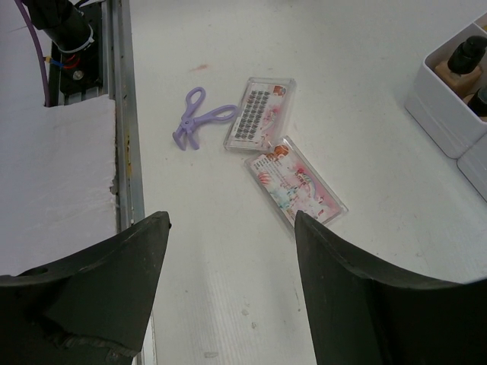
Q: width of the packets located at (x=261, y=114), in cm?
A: 6.5 cm
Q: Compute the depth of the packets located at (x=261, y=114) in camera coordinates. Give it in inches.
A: 15.1 in
